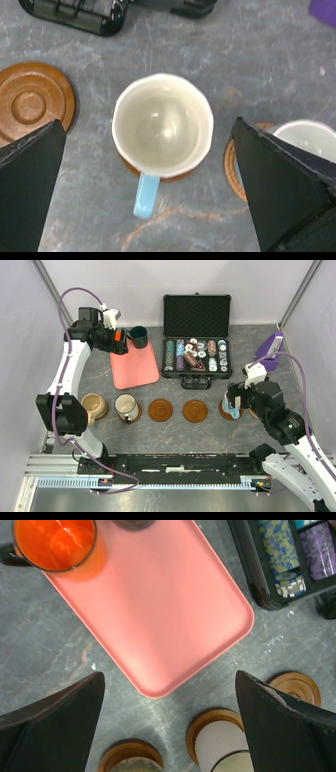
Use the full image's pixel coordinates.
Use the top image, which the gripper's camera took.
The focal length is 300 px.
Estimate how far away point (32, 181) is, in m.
0.109
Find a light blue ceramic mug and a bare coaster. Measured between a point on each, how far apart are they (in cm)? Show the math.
Light blue ceramic mug: at (162, 122), depth: about 34.5 cm
Bare coaster: at (27, 104), depth: about 35.3 cm
Difference across the image: about 16.0 cm
Depth difference = 35.3 - 34.5 = 0.8 cm
Total distance = sqrt(difference across the image^2 + depth difference^2) = sqrt(16.0^2 + 0.8^2) = 16.0 cm
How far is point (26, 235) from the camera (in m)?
0.104
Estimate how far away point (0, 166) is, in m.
0.088
